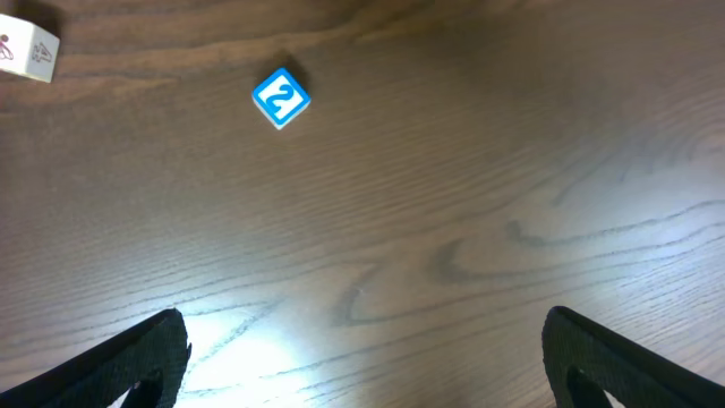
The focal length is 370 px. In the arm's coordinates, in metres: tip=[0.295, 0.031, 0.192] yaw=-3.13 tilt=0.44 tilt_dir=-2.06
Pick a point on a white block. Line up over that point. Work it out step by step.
White block: pixel (28, 44)
Going straight down, the gripper lands at: (303, 234)
Error right in the picture ≈ -0.167 m
Error up in the picture ≈ 0.123 m
Picture right, in the arm's axes = (cos(yaw), sin(yaw)) = (cos(-3.13), sin(-3.13)) = (-1.000, -0.012)
Picture up, in the arm's axes = (-sin(yaw), cos(yaw)) = (0.012, -1.000)
Move = error right * picture right + error up * picture up = -0.167 * (-1.000, -0.012) + 0.123 * (0.012, -1.000) = (0.168, -0.121) m
New position = tip + move = (0.295, 0.031) + (0.168, -0.121) = (0.463, -0.090) m
Distance to move = sqrt(0.168^2 + (-0.121)^2) = 0.207 m
Lined up before moving (within 0.02 m)? 0.207 >= 0.02, so no
